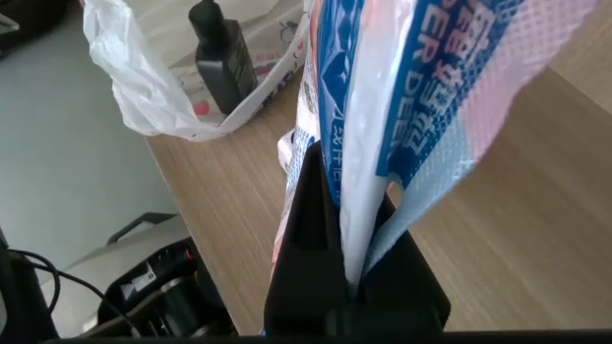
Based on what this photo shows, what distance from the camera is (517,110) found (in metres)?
0.342

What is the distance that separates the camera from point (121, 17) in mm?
334

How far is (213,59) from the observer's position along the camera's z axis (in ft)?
1.065

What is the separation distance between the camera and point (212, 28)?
31.4 centimetres

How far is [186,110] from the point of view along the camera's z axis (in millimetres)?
345
